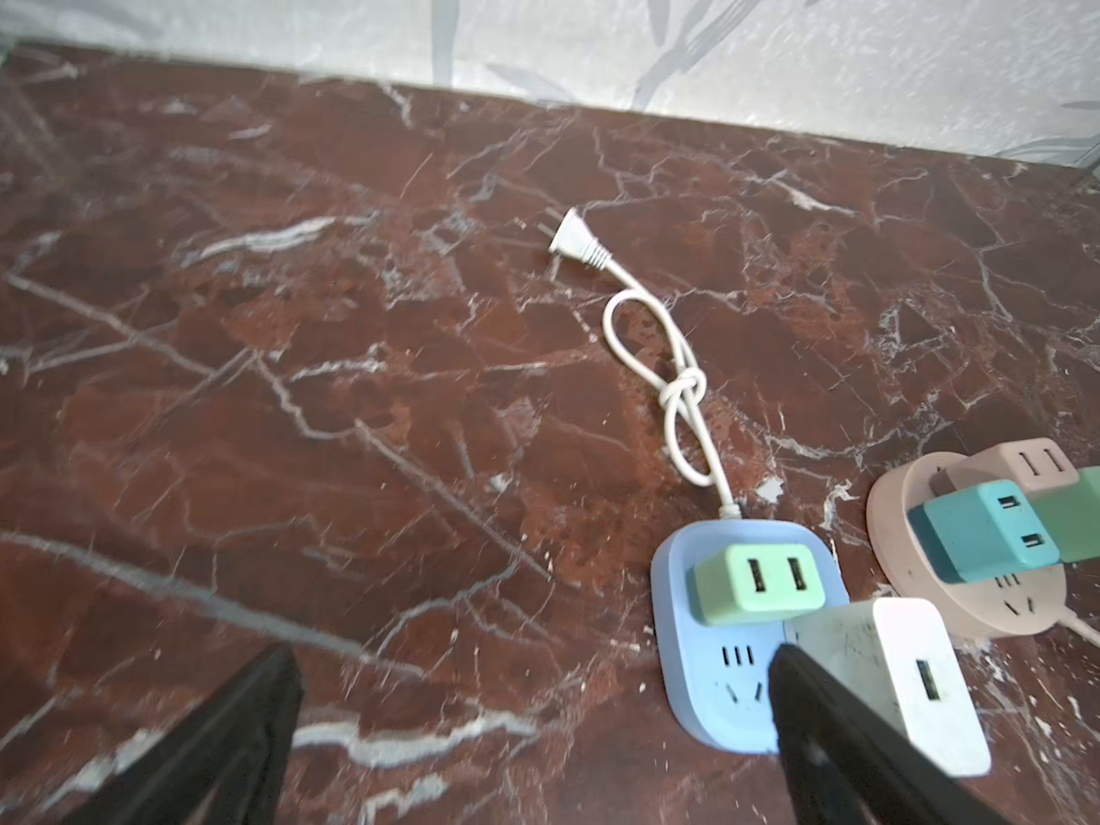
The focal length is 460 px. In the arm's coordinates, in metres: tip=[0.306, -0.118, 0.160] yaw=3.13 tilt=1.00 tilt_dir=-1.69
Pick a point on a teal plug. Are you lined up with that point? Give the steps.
Teal plug: at (984, 537)
Where the gripper would land if lowered straight down: (482, 692)
Offset right in the image ≈ 0.242 m
Offset up in the image ≈ 0.061 m
Image right, in the arm's axes = (cos(yaw), sin(yaw)) = (cos(3.13), sin(3.13)) = (-1.000, 0.012)
Image up, in the arm's axes = (-sin(yaw), cos(yaw)) = (-0.012, -1.000)
Move = offset right × image right + offset up × image up = 0.242 × (-1.000, 0.012) + 0.061 × (-0.012, -1.000) = (-0.243, -0.058) m
Target = tip + move = (0.306, -0.118) + (-0.243, -0.058) = (0.063, -0.176) m
Length of the move = √((-0.243)² + (-0.058)²) = 0.250 m
Lined up (within 0.02 m)? 0.250 ≥ 0.02, so no
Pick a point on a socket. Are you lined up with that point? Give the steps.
Socket: at (1016, 603)
Where the gripper would land if lowered straight down: (482, 692)
Offset right in the image ≈ 0.293 m
Offset up in the image ≈ 0.038 m
Image right, in the arm's axes = (cos(yaw), sin(yaw)) = (cos(3.13), sin(3.13)) = (-1.000, 0.012)
Image up, in the arm's axes = (-sin(yaw), cos(yaw)) = (-0.012, -1.000)
Move = offset right × image right + offset up × image up = 0.293 × (-1.000, 0.012) + 0.038 × (-0.012, -1.000) = (-0.293, -0.034) m
Target = tip + move = (0.306, -0.118) + (-0.293, -0.034) = (0.013, -0.152) m
Length of the move = √((-0.293)² + (-0.034)²) = 0.295 m
Lined up (within 0.02 m)? 0.295 ≥ 0.02, so no
